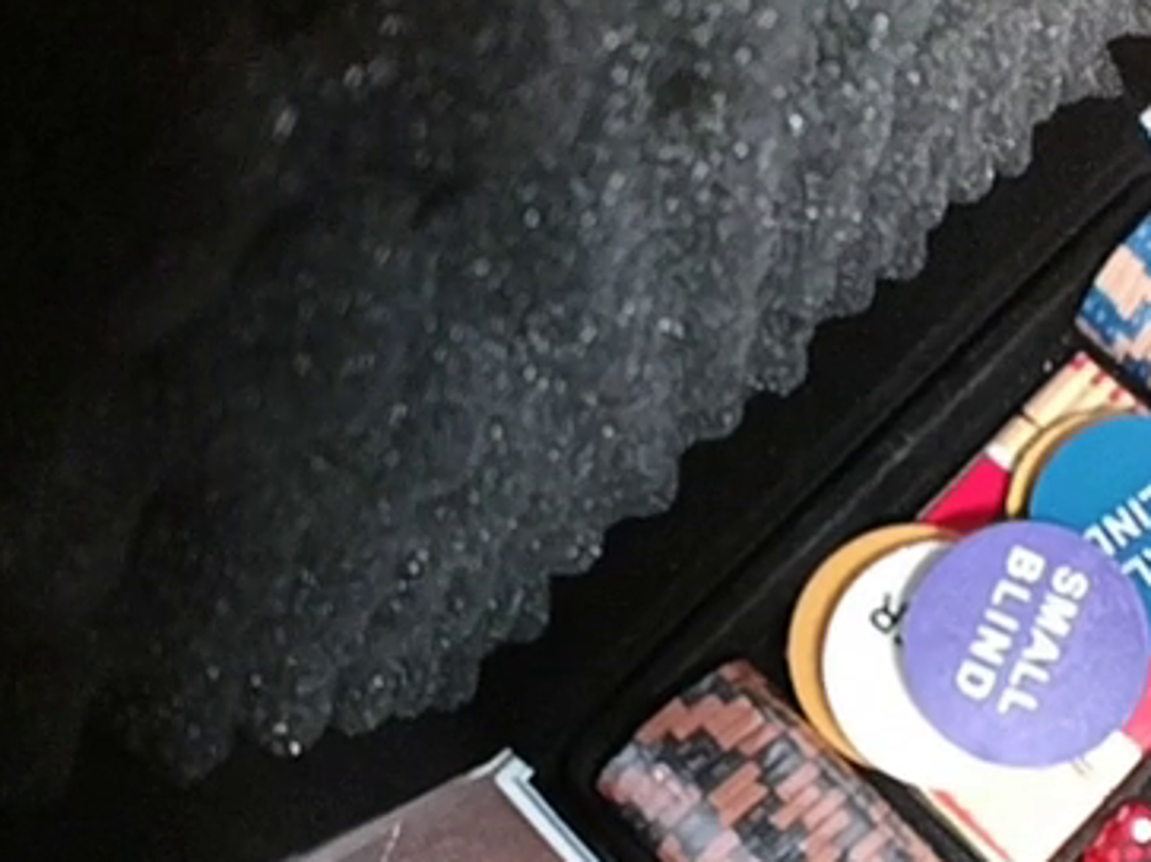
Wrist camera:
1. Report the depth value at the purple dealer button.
About 7.5 in.
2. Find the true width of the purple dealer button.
About 1.8 in.
